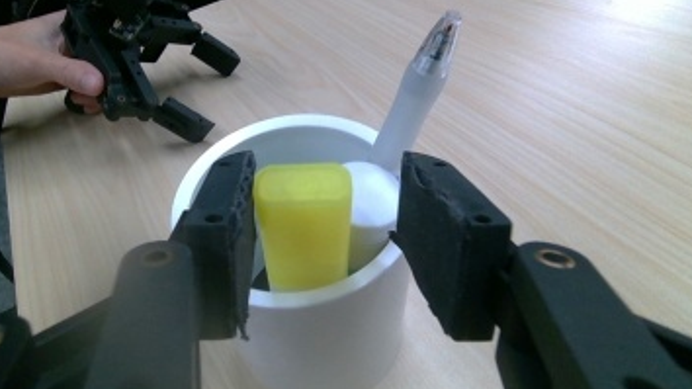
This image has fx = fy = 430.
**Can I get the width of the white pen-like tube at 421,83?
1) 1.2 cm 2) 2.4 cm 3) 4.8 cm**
1

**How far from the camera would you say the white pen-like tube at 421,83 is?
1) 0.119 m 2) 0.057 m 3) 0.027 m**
1

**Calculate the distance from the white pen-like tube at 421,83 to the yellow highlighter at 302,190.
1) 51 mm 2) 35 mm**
1

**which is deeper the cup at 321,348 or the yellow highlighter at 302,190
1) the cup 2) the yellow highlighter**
1

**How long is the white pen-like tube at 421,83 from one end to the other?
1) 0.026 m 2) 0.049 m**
2

